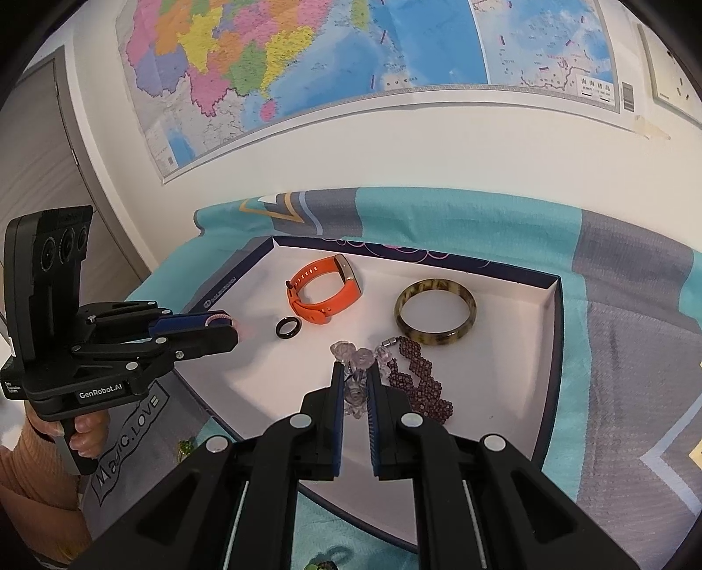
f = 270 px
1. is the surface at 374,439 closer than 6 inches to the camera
Yep.
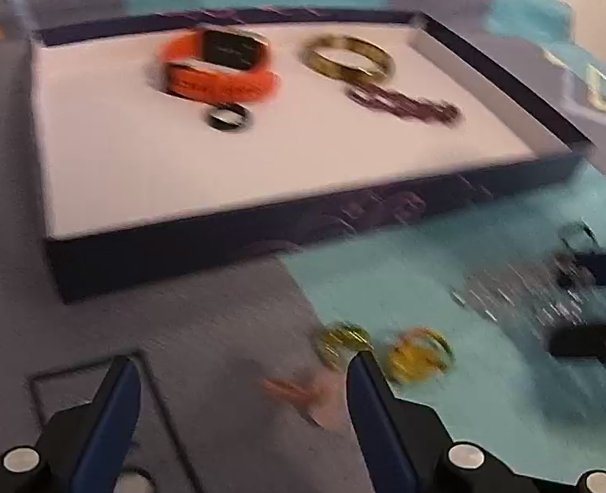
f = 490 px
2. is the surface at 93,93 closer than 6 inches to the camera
Nope.
